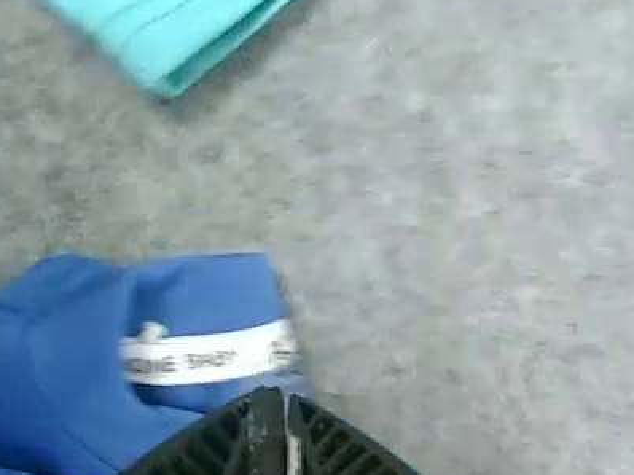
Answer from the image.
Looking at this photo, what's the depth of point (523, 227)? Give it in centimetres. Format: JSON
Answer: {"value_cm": 21.8}
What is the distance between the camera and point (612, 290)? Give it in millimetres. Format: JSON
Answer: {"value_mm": 226}
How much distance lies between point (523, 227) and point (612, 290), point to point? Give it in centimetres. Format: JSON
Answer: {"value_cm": 3.8}
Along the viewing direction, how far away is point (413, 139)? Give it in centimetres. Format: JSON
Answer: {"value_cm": 20.9}
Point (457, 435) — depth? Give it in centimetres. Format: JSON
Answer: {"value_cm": 19.8}
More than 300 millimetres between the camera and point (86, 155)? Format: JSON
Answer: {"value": false}
